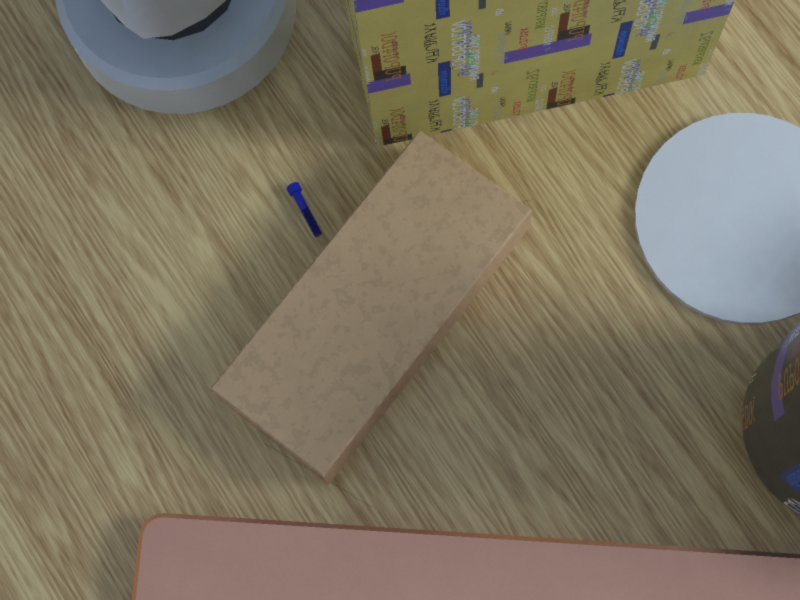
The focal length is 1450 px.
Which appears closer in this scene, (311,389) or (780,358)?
(780,358)

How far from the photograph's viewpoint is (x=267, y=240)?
0.636m

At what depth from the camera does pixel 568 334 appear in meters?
0.620

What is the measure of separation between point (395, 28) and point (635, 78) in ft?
0.475

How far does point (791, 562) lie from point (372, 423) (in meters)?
0.178

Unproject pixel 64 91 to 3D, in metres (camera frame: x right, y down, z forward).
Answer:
(-0.152, -0.095, 0.658)

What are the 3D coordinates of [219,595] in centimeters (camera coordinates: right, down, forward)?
(-7.3, 12.0, 58.7)

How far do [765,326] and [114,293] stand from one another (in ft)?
0.923

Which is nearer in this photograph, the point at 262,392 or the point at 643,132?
the point at 262,392

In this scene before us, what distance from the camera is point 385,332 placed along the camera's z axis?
23.49 inches

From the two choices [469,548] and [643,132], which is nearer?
[469,548]

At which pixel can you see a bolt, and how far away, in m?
(304, 208), 0.634 m

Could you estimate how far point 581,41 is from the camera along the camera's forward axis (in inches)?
22.87

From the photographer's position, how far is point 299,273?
0.632 m

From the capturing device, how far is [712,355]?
2.019 feet

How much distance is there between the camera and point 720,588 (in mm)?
580

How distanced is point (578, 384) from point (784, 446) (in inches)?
4.03

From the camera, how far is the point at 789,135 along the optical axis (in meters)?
0.634
